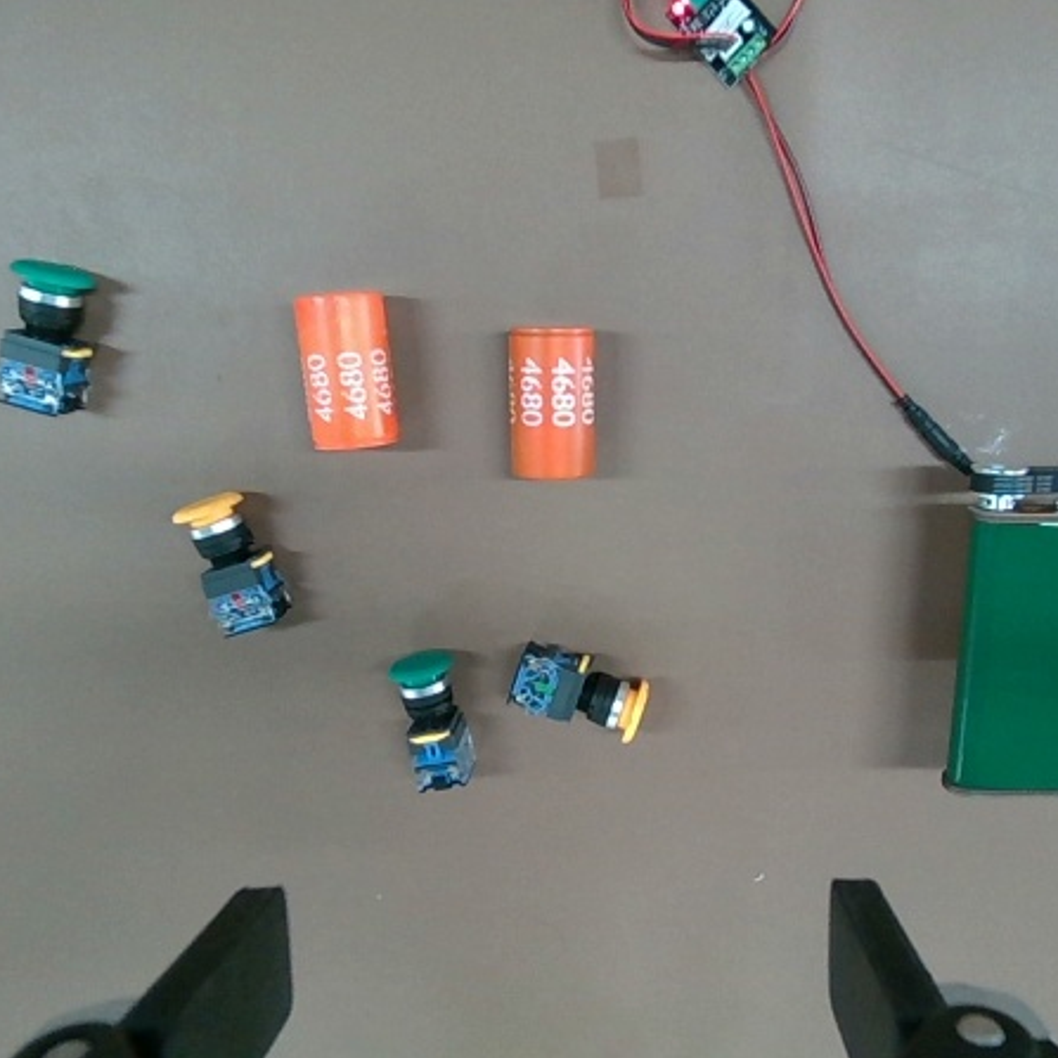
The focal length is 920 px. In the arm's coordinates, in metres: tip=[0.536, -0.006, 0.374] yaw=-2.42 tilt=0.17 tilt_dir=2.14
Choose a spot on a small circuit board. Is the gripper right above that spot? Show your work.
Small circuit board: at (744, 39)
Spot straight below the gripper: (621, 496)
Error right in the picture ≈ 0.067 m
Error up in the picture ≈ 0.238 m
Picture right, in the arm's axes = (cos(yaw), sin(yaw)) = (cos(-2.42), sin(-2.42)) = (-0.751, -0.661)
Picture up, in the arm's axes = (-sin(yaw), cos(yaw)) = (0.661, -0.751)
Move = error right × picture right + error up × picture up = 0.067 × (-0.751, -0.661) + 0.238 × (0.661, -0.751) = (0.107, -0.223) m
New position = tip + move = (0.536, -0.006) + (0.107, -0.223) = (0.643, -0.229) m
Distance to move = √(0.107² + (-0.223)²) = 0.247 m
Lined up (within 0.02 m)? 0.247 ≥ 0.02, so no
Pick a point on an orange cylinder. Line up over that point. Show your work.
Orange cylinder: at (344, 327)
Spot straight below the gripper: (621, 496)
Error right in the picture ≈ -0.140 m
Error up in the picture ≈ 0.099 m
Picture right, in the arm's axes = (cos(yaw), sin(yaw)) = (cos(-2.42), sin(-2.42)) = (-0.751, -0.661)
Picture up, in the arm's axes = (-sin(yaw), cos(yaw)) = (0.661, -0.751)
Move = error right × picture right + error up × picture up = -0.140 × (-0.751, -0.661) + 0.099 × (0.661, -0.751) = (0.171, 0.018) m
New position = tip + move = (0.536, -0.006) + (0.171, 0.018) = (0.707, 0.012) m
Distance to move = √(0.171² + 0.018²) = 0.172 m
Lined up to begin with (within 0.02 m)? 0.172 ≥ 0.02, so no
